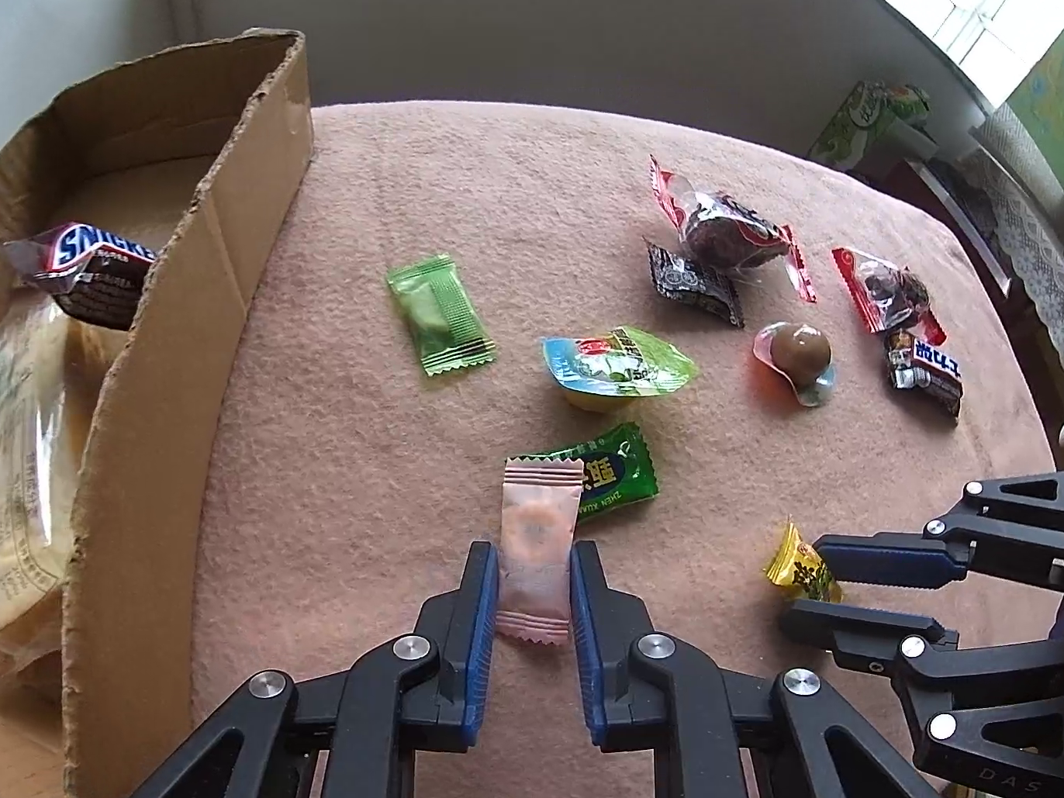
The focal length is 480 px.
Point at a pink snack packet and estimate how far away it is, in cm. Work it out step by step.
Location: (540, 490)
Edges: (530, 641), (545, 460)
Size in the image = sqrt((545 - 530)^2 + (641 - 460)^2) = 182 px
True size ≈ 4.9 cm
Distance from the camera = focal length * true size / size in the image = 480 * 4.9 / 182 = 12.9 cm
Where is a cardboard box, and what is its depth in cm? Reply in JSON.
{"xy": [182, 150], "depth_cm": 15.3}
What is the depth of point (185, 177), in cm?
15.2
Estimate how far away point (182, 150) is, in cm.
15.3
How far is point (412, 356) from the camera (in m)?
0.148
